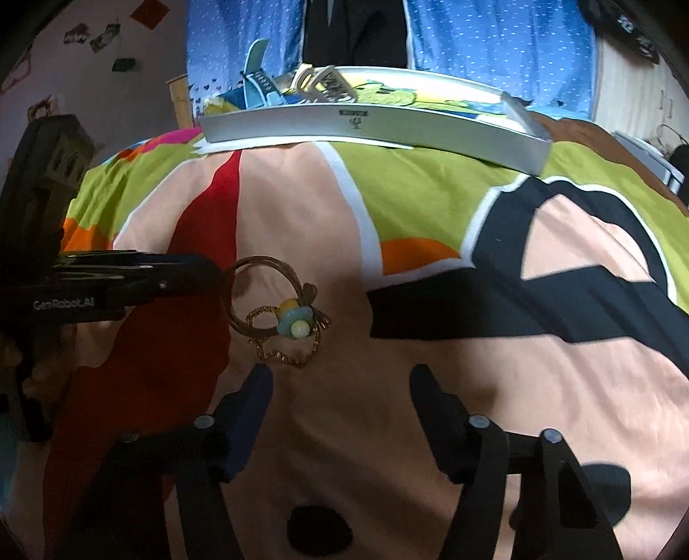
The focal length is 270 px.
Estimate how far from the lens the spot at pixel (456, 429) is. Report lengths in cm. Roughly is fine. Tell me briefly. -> It's roughly 7 cm from the lens.
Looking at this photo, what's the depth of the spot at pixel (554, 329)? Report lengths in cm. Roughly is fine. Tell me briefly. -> Somewhere near 12 cm.
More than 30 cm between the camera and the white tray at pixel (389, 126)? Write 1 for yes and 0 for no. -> 0
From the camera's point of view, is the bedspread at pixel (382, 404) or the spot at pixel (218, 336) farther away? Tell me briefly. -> The farther one is the spot at pixel (218, 336).
